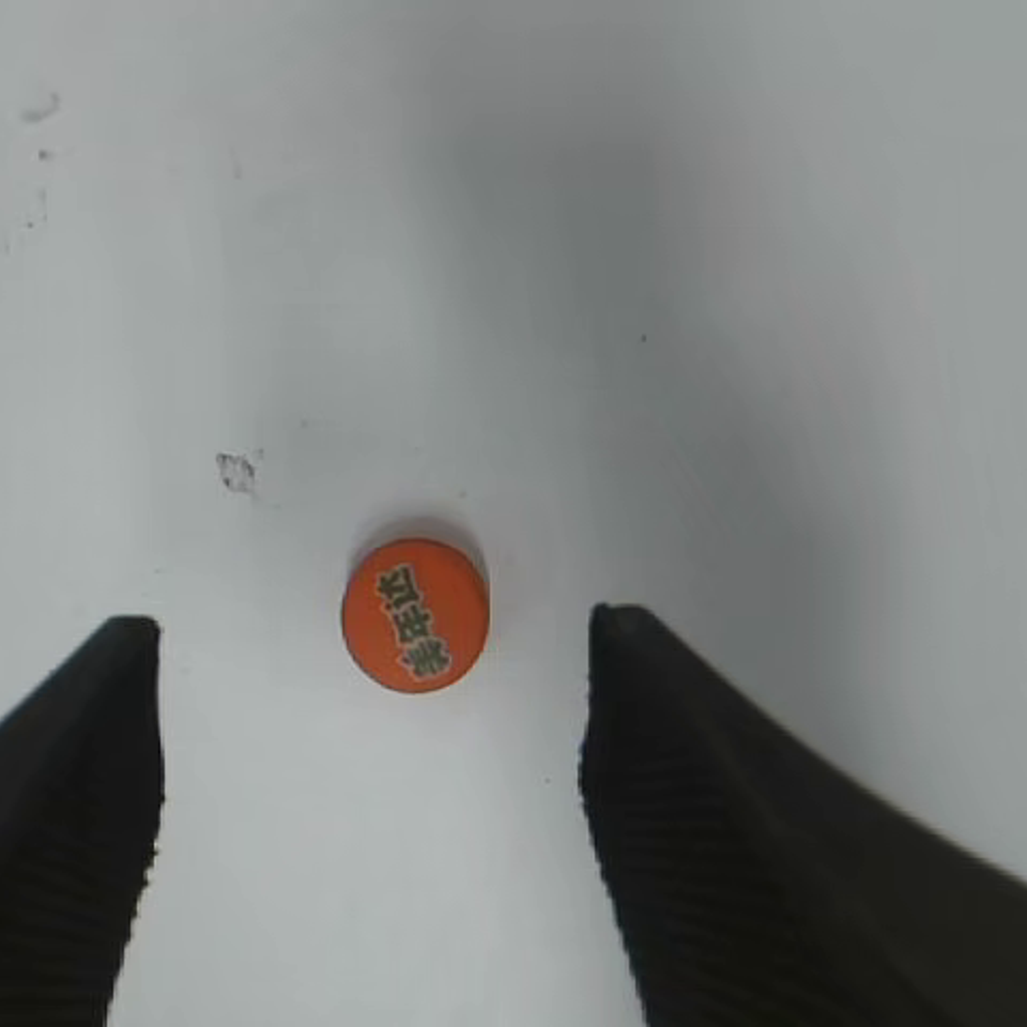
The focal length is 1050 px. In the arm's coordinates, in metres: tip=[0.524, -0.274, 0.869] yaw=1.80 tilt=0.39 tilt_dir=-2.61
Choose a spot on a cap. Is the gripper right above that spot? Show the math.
Cap: at (416, 615)
Where the gripper would land: (414, 591)
Offset right in the image ≈ 0.000 m
Offset up in the image ≈ -0.004 m
Image right, in the arm's axes = (cos(yaw), sin(yaw)) = (cos(1.80), sin(1.80)) = (-0.227, 0.974)
Image up, in the arm's axes = (-sin(yaw), cos(yaw)) = (-0.974, -0.227)
Move = offset right × image right + offset up × image up = 0.000 × (-0.227, 0.974) + (-0.004) × (-0.974, -0.227) = (0.004, 0.001) m
Goal = tip + move = (0.524, -0.274) + (0.004, 0.001) = (0.528, -0.273) m
Distance to move = √(0.004² + 0.001²) = 0.004 m
Lined up (within 0.02 m)? 0.004 < 0.02, so yes
